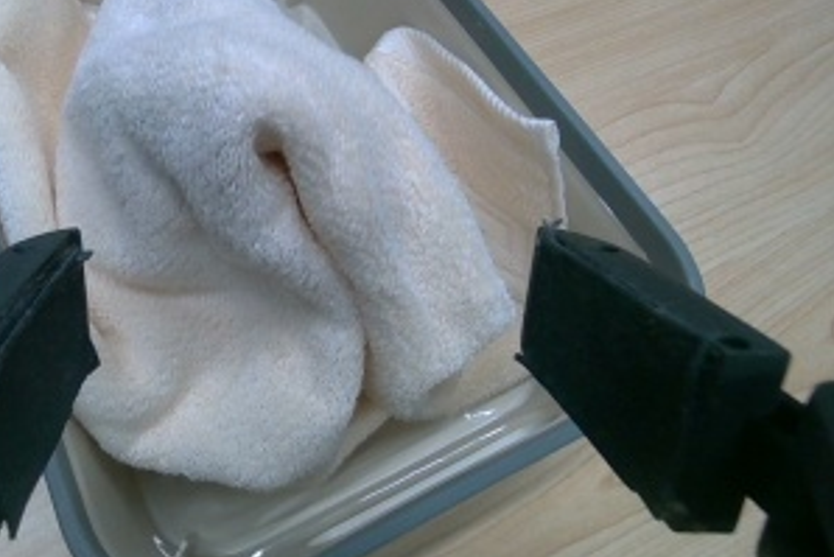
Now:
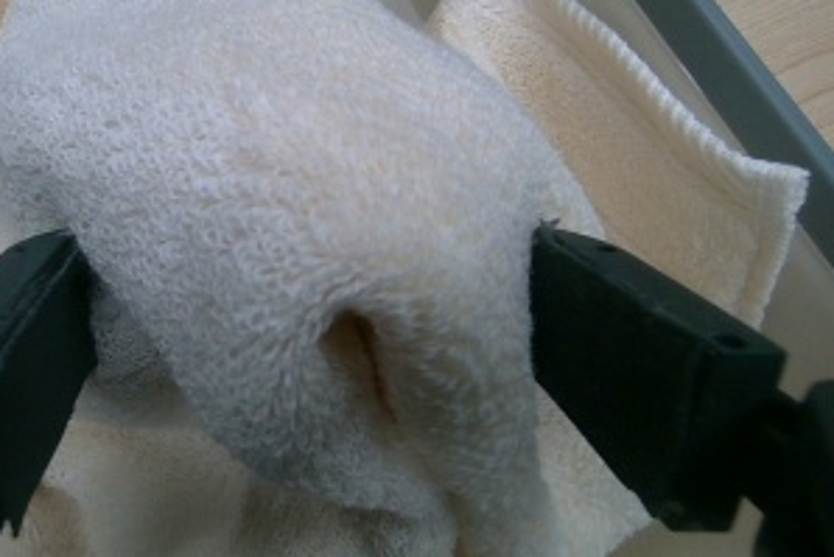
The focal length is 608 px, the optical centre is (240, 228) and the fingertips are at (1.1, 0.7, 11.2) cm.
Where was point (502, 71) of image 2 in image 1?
[409, 101]
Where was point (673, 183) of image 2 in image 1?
[503, 150]
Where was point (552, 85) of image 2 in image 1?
[440, 107]
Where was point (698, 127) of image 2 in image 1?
[504, 106]
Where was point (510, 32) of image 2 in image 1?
[412, 75]
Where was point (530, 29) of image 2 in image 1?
[424, 73]
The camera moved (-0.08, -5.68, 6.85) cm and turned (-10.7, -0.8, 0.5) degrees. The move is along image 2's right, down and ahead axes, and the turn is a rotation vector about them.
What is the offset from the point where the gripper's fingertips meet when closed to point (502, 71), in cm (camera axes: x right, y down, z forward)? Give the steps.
Match in image 1: (409, 101)
Lens distortion: small
Corrected for the turn = (409, 101) rotated by (10.7, 0.8, -0.5) degrees = (427, -26)
Shift in y = -26 − 71 = -97 px
Pixels from centre = -26 − 228 = -254 px
Depth = (focal length × move down − pixels from centre × move ahead) ÷ shift = (608 × (-5.68) − (-254) × 6.85) ÷ (-97) = (-3453.44 − (-1739.9)) ÷ (-97) = -1713.54 ÷ (-97) = 17.7 cm
Right of the camera = (x − centre x) × depth ÷ focal length = (502 − 240) × 17.7 ÷ 608 = 7.6 cm
Down from the camera = (y − centre y) × depth ÷ focal length = (71 − 228) × 17.7 ÷ 608 = -4.6 cm
From the fingertips = (right, down, depth) − fingertips = (7.6, -4.6, 17.7) − (1.1, 0.7, 11.2) = (6.5, -5.3, 6.5) cm
Would the fingertips close on that exact spot? no
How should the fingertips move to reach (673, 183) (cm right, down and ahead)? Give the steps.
Match in image 1: (503, 150)
Lens distortion: small
Corrected for the turn = (503, 150) rotated by (10.7, 0.8, -0.5) degrees = (524, 27)
Shift in y = 27 − 183 = -156 px
Pixels from centre = 27 − 228 = -201 px
Depth = (focal length × move down − pixels from centre × move ahead) ÷ shift = (608 × (-5.68) − (-201) × 6.85) ÷ (-156) = (-3453.44 − (-1376.85)) ÷ (-156) = -2076.59 ÷ (-156) = 13.3 cm
Right of the camera = (x − centre x) × depth ÷ focal length = (673 − 240) × 13.3 ÷ 608 = 9.5 cm
Down from the camera = (y − centre y) × depth ÷ focal length = (183 − 228) × 13.3 ÷ 608 = -1.0 cm
From the fingertips = (right, down, depth) − fingertips = (9.5, -1.0, 13.3) − (1.1, 0.7, 11.2) = (8.4, -1.7, 2.1) cm
Would the fingertips close on that exact spot? no
